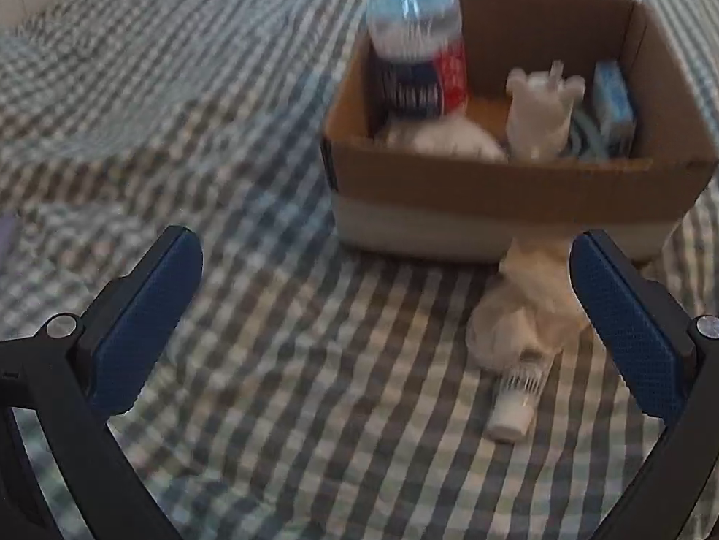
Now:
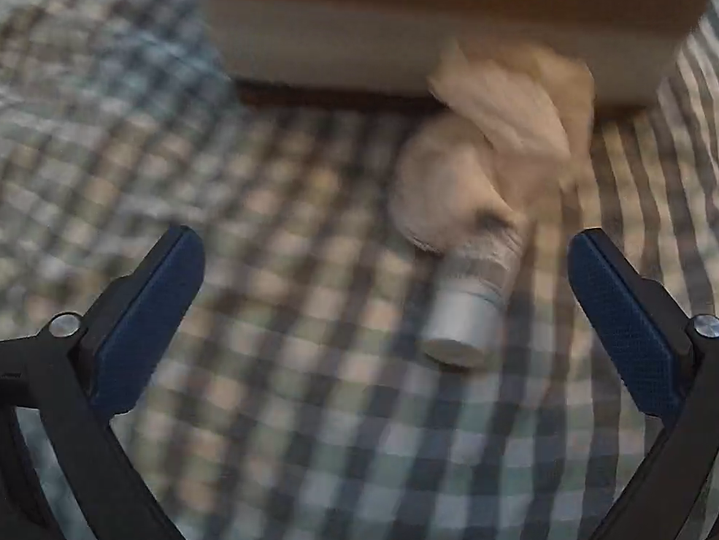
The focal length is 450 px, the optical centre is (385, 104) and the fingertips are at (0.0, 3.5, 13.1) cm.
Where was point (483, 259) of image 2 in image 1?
[526, 378]
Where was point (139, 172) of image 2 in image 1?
[284, 312]
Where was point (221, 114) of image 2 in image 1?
[339, 267]
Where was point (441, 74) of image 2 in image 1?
[504, 261]
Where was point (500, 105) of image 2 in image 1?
[542, 283]
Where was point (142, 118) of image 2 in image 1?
[278, 268]
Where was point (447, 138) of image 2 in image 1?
[506, 299]
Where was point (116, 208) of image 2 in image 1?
[269, 339]
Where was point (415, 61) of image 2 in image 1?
[486, 245]
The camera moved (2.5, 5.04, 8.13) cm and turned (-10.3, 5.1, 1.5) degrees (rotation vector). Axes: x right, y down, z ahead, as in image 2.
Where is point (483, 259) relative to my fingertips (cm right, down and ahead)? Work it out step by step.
In image 1: (526, 378)
Lens distortion: too large to triangulate
Depth ≈ 13.2 cm
Right of the camera ≈ 3.0 cm
Down from the camera ≈ 4.8 cm
From the fingertips = (right, down, depth) - fingertips = (3.0, 4.8, 13.2) - (0.0, 3.5, 13.1) = (3.0, 1.3, 0.1) cm
If I closed now, would that point be between the fingertips? maybe
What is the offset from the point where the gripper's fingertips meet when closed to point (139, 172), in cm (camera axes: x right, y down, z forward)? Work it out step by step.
In image 1: (284, 312)
Lens distortion: too large to triangulate
Depth ≈ 16.7 cm
Right of the camera ≈ -10.4 cm
Down from the camera ≈ 2.8 cm
From the fingertips = (right, down, depth) - fingertips = (-10.4, 2.8, 16.7) - (0.0, 3.5, 13.1) = (-10.4, -0.7, 3.6) cm
If I closed now, would that point be between the fingertips? no
